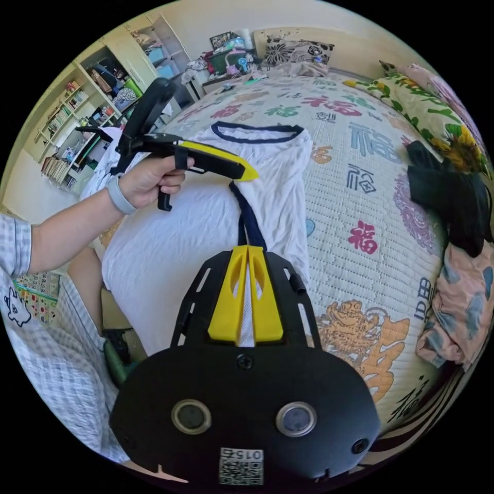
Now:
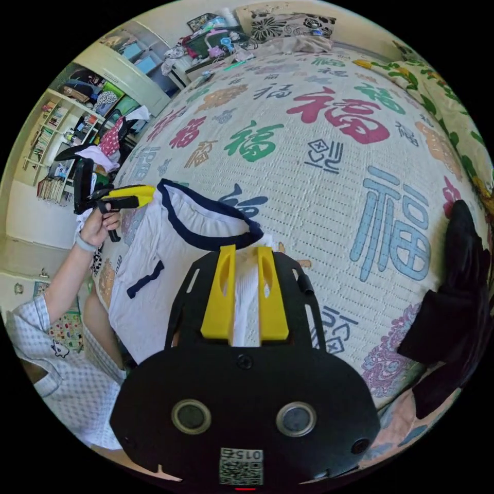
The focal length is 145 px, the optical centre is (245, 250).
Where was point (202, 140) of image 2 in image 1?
[243, 113]
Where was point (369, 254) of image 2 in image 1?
[362, 148]
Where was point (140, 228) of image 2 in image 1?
hidden
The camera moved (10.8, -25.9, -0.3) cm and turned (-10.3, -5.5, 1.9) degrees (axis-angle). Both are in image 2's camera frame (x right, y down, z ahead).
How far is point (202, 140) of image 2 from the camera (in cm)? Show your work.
Same point in image 1: (243, 113)
Lens distortion: too large to triangulate
Depth ≈ 27.1 cm
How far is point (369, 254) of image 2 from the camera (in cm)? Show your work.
Same point in image 1: (362, 148)
Lens distortion: too large to triangulate
Depth ≈ 13.6 cm
